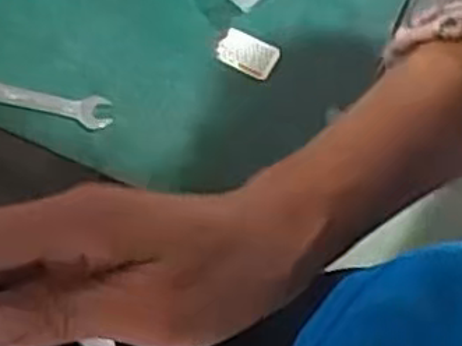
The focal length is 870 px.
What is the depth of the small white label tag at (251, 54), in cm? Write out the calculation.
Opposite edges: (218, 40), (275, 67)
Real size ≈ 4.5 cm
Apparent size = √((275 - 218)² + (67 - 40)²) = 63 px
Depth = focal length · real size / apparent size = 870 · 4.5 / 63 = 62.1 cm
